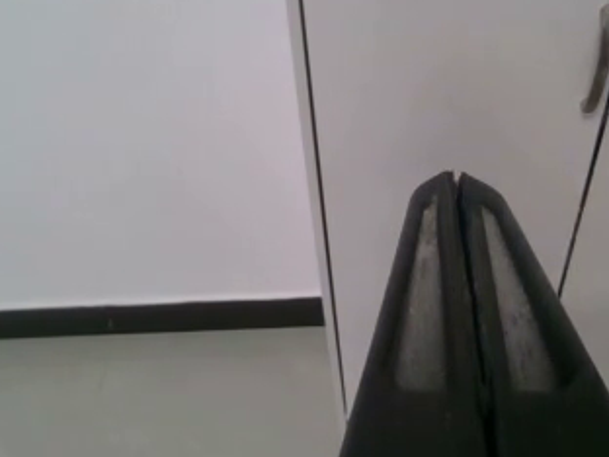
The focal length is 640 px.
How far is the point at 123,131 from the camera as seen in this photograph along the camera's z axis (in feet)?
2.817

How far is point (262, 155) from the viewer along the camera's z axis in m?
0.872

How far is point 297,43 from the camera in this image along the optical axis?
44.9cm

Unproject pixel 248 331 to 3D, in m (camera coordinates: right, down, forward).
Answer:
(-0.091, 0.172, 1.110)

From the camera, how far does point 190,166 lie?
89.0cm

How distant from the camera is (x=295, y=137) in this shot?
84.9cm

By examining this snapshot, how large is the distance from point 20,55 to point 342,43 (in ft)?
1.617

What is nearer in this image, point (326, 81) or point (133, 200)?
point (326, 81)

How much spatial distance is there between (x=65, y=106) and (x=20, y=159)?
11.3 centimetres

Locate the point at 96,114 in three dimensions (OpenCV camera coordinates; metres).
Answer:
(-0.254, -0.143, 0.842)

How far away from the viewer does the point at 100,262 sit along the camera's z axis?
3.375 feet

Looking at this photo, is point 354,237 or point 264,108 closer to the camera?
point 354,237

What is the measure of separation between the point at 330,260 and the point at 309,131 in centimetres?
15.1

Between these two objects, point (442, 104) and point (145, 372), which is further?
point (145, 372)

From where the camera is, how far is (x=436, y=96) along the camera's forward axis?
1.587 ft

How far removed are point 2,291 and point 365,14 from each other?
0.853 m

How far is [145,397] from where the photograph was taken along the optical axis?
3.446 feet

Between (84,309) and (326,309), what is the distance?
0.579 meters

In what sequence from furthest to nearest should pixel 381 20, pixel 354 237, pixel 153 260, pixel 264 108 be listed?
1. pixel 153 260
2. pixel 264 108
3. pixel 354 237
4. pixel 381 20

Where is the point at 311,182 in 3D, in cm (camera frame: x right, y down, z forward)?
(0.7, -3.8, 53.7)

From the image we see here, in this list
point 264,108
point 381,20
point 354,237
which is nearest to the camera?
point 381,20

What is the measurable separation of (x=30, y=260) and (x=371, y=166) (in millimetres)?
686

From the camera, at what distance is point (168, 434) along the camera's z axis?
3.291ft
